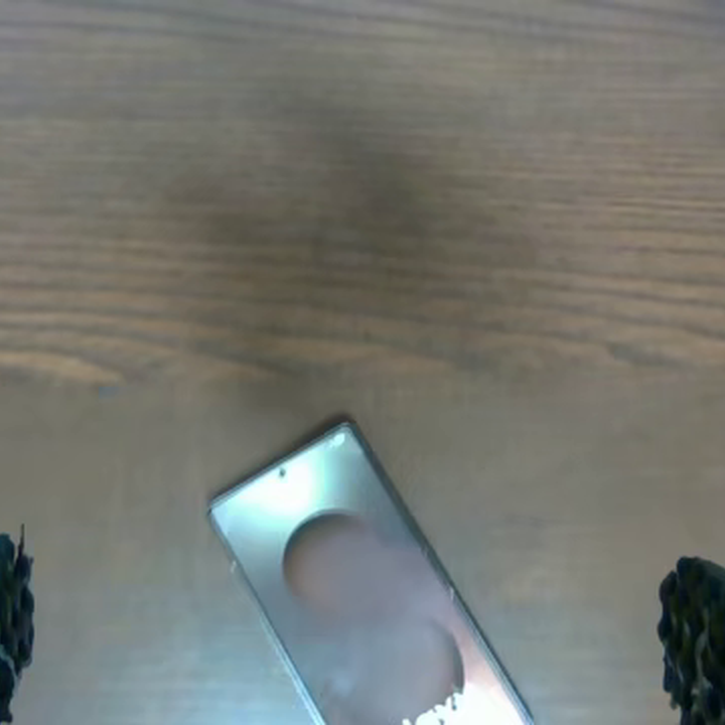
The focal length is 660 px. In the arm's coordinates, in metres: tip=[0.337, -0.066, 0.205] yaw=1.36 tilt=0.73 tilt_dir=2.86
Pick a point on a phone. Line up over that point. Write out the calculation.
Phone: at (371, 627)
Going straight down, the gripper lands at: (327, 559)
Error right in the image ≈ 0.020 m
Error up in the image ≈ -0.027 m
Image right, in the arm's axes = (cos(yaw), sin(yaw)) = (cos(1.36), sin(1.36)) = (0.209, 0.978)
Image up, in the arm's axes = (-sin(yaw), cos(yaw)) = (-0.978, 0.209)
Move = error right · image right + error up · image up = 0.020 · (0.209, 0.978) + (-0.027) · (-0.978, 0.209) = (0.031, 0.014) m
Goal = tip + move = (0.337, -0.066) + (0.031, 0.014) = (0.368, -0.052) m
Distance to move = √(0.031² + 0.014²) = 0.034 m
Lined up before moving (within 0.02 m)? 0.034 ≥ 0.02, so no
